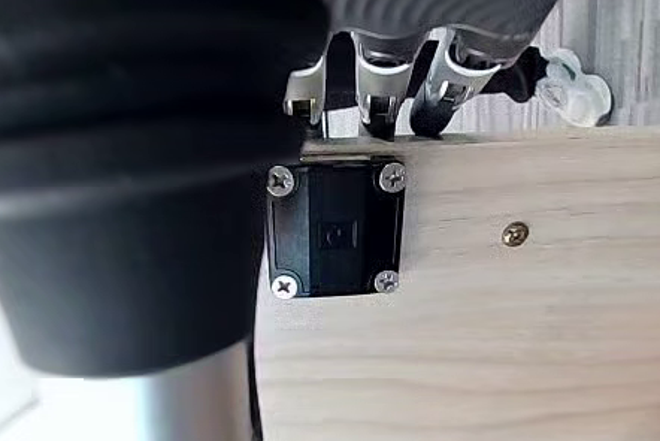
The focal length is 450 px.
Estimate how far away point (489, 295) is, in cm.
18.7
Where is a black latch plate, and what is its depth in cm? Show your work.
Pixel: (333, 232)
Edge pixels: (332, 162), (341, 295)
Apparent size = √((341 − 332)² + (295 − 162)²) = 133 px
Real size ≈ 4.3 cm
Distance from the camera = focal length × real size ÷ apparent size = 450 × 4.3 ÷ 133 = 14.5 cm
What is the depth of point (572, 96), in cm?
120.3
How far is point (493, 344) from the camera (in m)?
0.200
